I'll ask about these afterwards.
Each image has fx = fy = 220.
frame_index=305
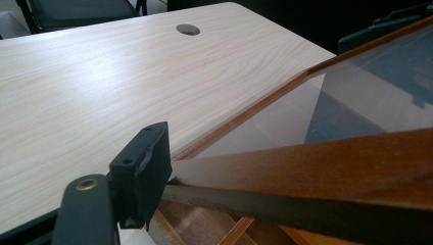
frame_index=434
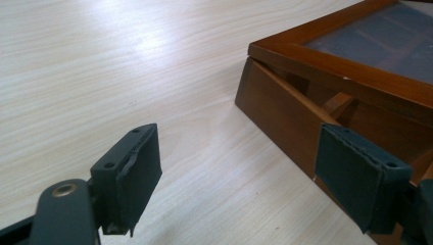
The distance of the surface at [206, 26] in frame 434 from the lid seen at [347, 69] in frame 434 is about 19.0 cm.
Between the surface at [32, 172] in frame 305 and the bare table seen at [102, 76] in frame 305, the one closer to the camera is the surface at [32, 172] in frame 305.
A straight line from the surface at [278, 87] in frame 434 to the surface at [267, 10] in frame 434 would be 21.7 cm long.
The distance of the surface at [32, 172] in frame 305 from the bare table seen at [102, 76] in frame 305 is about 15.2 cm.
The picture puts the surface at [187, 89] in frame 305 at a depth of 32.4 cm.
